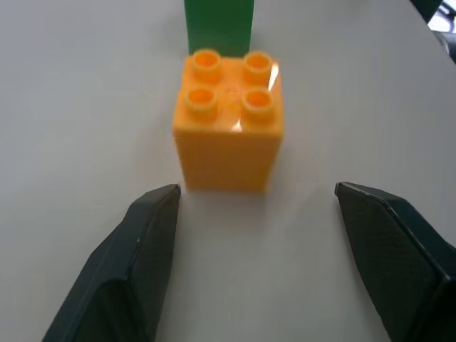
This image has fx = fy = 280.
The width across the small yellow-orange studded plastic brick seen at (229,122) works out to 3.0 cm.
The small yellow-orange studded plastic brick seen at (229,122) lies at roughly 7.7 cm from the camera.
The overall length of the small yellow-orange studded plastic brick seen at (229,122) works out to 4.4 cm.
